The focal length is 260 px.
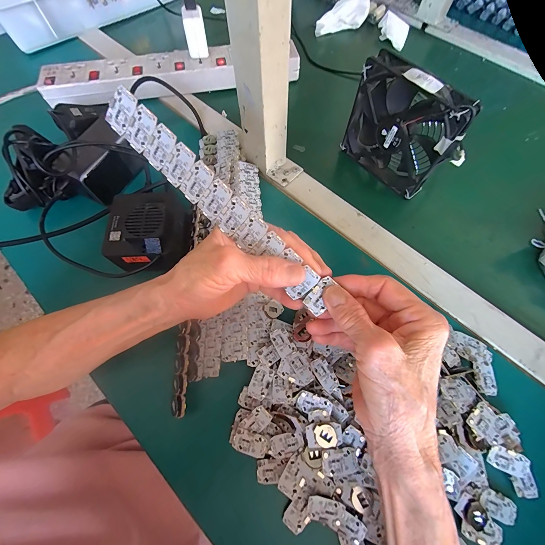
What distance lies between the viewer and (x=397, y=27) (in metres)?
0.467

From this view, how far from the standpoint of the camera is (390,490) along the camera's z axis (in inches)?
6.24

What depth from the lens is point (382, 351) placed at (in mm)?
152

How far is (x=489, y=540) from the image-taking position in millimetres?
206

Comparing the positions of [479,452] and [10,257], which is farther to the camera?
[10,257]

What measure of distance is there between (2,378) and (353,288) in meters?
0.299

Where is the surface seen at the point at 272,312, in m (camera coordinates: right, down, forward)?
(0.000, 0.041, 0.266)

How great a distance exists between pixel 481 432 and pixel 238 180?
34.8 centimetres

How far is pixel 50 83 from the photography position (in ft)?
1.246

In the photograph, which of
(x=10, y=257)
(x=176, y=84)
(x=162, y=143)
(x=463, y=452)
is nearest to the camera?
(x=162, y=143)

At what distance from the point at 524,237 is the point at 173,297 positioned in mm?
409

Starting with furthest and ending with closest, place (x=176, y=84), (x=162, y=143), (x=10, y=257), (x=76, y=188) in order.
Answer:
(x=176, y=84) > (x=76, y=188) > (x=10, y=257) > (x=162, y=143)

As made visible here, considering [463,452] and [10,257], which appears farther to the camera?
[10,257]

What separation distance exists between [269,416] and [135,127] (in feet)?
0.829

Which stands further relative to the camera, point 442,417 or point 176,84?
point 176,84

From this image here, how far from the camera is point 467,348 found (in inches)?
10.13

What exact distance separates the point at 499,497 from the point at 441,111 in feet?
1.112

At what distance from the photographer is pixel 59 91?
38.1 centimetres

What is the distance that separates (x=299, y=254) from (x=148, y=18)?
0.680 m

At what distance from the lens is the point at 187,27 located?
0.368 meters

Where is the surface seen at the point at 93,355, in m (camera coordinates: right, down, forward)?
(-0.159, 0.074, 0.231)

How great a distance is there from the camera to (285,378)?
23.9 cm

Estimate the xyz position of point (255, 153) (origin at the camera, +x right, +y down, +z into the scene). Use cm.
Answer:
(-2.2, -15.1, 33.1)
